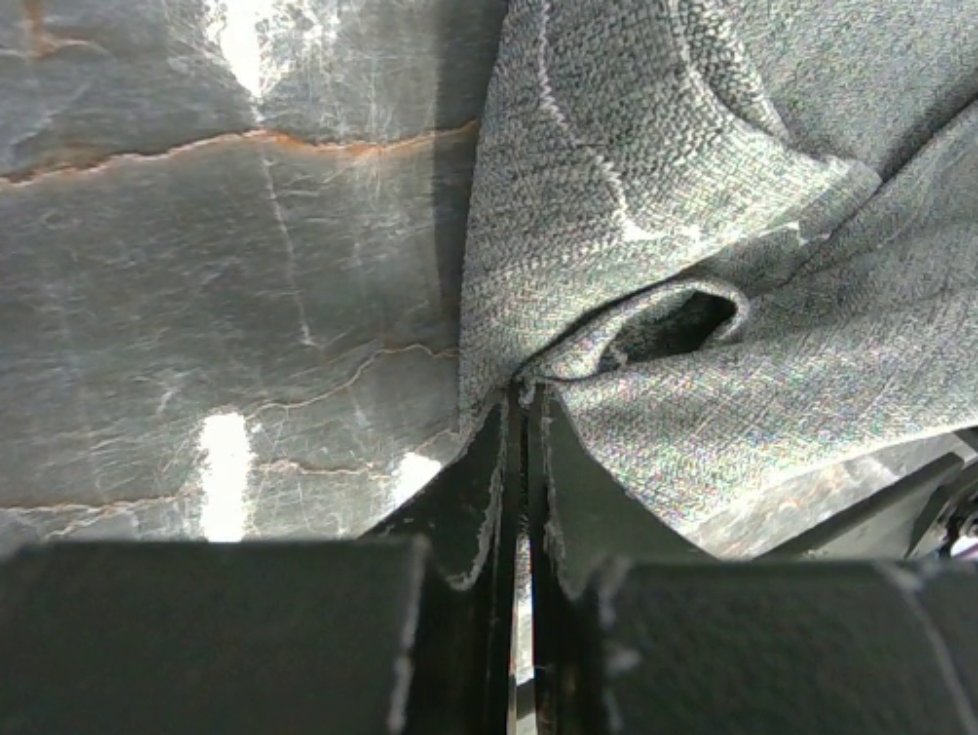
the cloth at <817, 92> left/right of gripper	right
the cloth at <817, 92> depth along approach from the gripper tips (centimetres)	5.5
